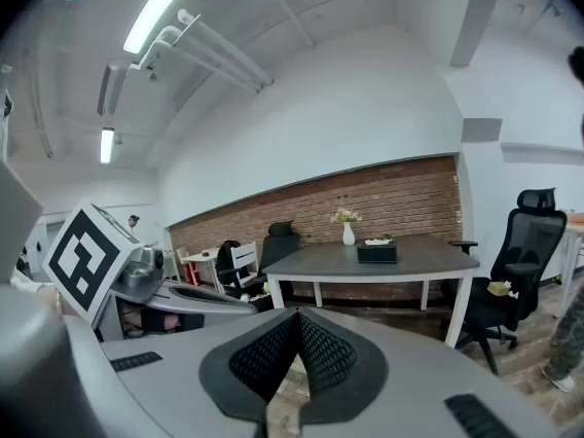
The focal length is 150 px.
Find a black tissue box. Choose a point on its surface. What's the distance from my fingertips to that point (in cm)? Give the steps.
Where the fingertips would meet: pixel (293, 303), depth ≈ 10.7 cm
Black tissue box: pixel (382, 253), depth ≈ 74.8 cm
Ahead = object depth − fingertip depth = 74.8 − 10.7 = 64.1 cm
Right of the fingertips ≈ 42.1 cm
Down from the fingertips ≈ 6.4 cm
Distance = √(ahead² + right² + down²) = √(64.1² + 42.1² + 6.4²) = 77.0 cm
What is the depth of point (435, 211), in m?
1.139
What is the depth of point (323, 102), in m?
1.274
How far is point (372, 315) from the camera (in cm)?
135.1
